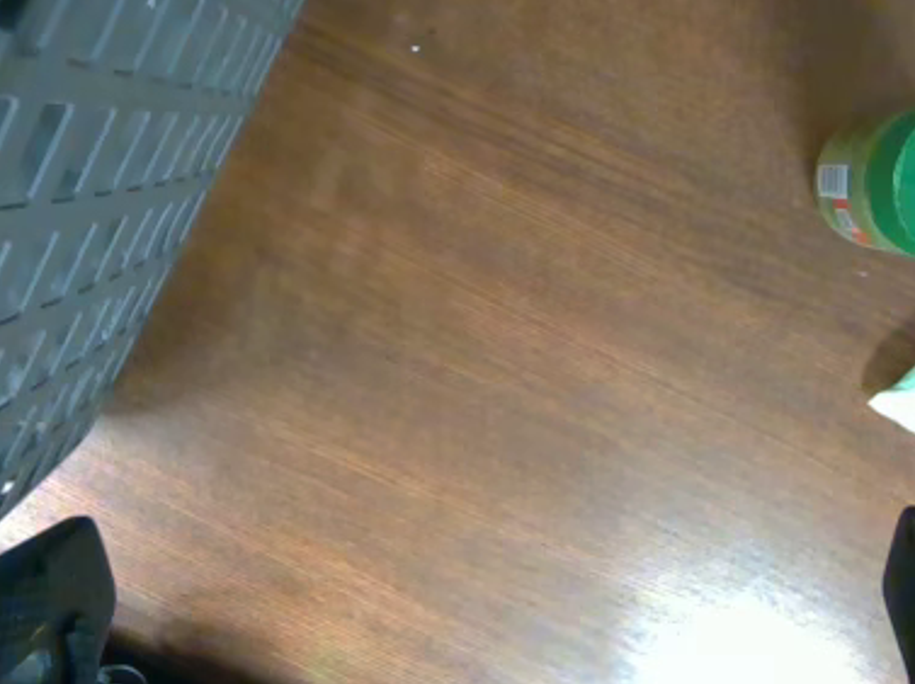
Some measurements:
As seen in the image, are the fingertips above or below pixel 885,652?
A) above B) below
A)
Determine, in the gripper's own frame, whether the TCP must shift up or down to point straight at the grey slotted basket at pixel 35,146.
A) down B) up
B)
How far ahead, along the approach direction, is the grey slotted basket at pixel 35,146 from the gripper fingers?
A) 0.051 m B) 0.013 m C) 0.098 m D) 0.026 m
C)
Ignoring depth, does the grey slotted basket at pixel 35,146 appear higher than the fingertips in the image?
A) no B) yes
B)
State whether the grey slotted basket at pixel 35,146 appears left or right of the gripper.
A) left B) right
A)
